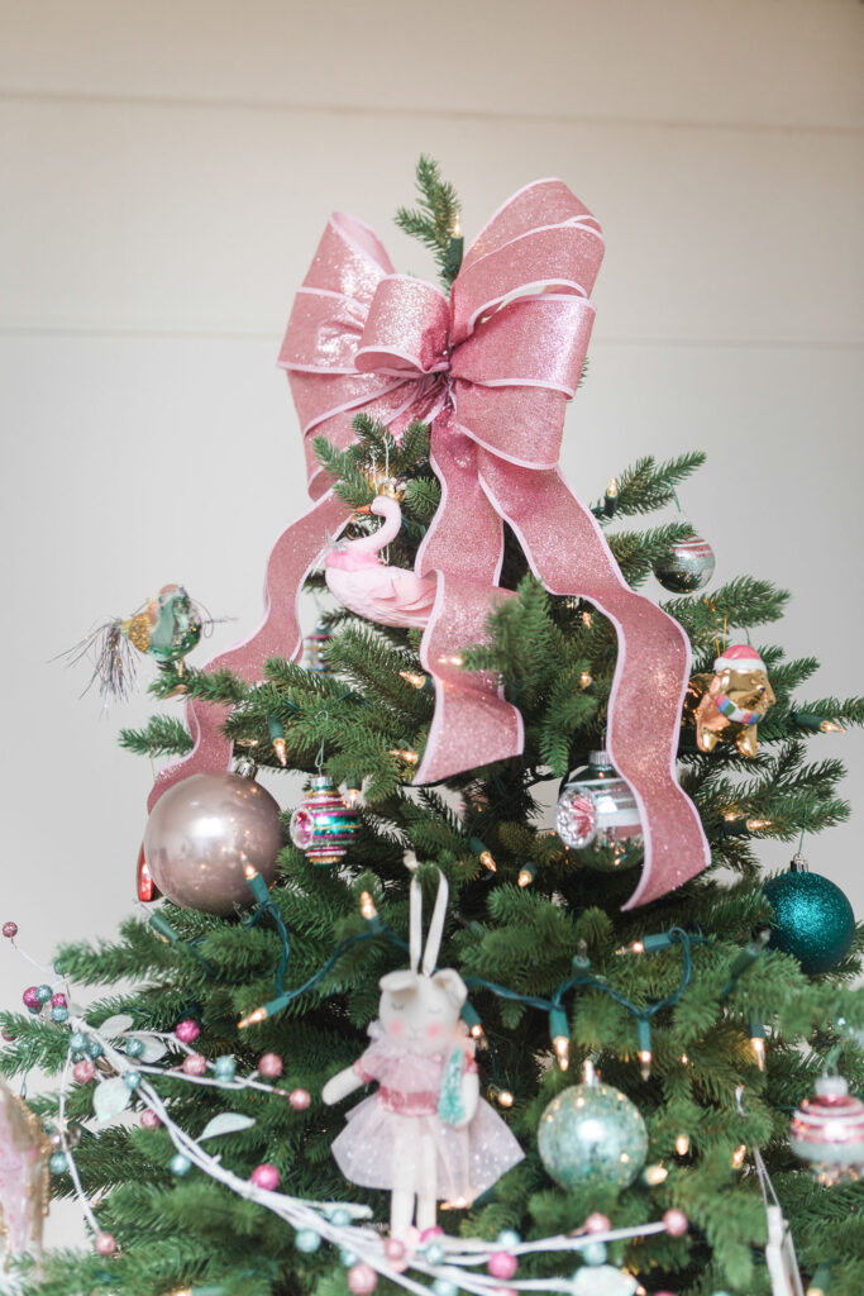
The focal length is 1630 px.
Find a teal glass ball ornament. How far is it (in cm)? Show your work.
Location: (592, 1137)
Edge pixels: (540, 1120), (647, 1153)
Apparent size = sqrt((647 - 540)^2 + (1153 - 1120)^2) = 112 px
True size: about 7.4 cm
Distance from the camera = focal length * true size / apparent size = 1630 * 7.4 / 112 = 107.7 cm
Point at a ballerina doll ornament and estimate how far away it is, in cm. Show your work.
Location: (420, 1094)
Edge pixels: (415, 881), (423, 1229)
Apparent size = sqrt((423 - 415)^2 + (1229 - 881)^2) = 348 px
True size: about 23.9 cm
Distance from the camera = focal length * true size / apparent size = 1630 * 23.9 / 348 = 111.9 cm
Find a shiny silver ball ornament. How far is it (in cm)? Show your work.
Location: (213, 842)
Edge pixels: (172, 901), (253, 778)
Apparent size = sqrt((253 - 172)^2 + (901 - 778)^2) = 147 px
True size: about 11.4 cm
Distance from the camera = focal length * true size / apparent size = 1630 * 11.4 / 147 = 126.4 cm
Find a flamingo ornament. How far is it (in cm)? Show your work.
Location: (378, 579)
Edge pixels: (358, 509), (400, 625)
Apparent size = sqrt((400 - 358)^2 + (625 - 509)^2) = 123 px
True size: about 9.7 cm
Distance from the camera = focal length * true size / apparent size = 1630 * 9.7 / 123 = 128.5 cm
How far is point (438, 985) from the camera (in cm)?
112.8
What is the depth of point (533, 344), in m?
1.322
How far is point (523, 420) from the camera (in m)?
1.326
